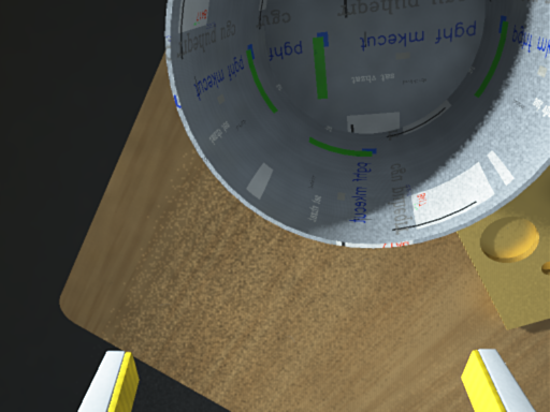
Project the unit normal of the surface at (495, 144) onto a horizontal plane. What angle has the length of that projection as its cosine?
3°
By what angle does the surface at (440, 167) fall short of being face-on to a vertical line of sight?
85°
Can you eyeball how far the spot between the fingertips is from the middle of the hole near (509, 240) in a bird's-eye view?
9.8 cm
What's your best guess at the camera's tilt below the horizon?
61°
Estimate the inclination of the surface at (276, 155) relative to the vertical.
5°
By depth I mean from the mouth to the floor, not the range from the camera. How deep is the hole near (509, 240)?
0.5 cm
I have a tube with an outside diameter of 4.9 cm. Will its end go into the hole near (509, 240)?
no
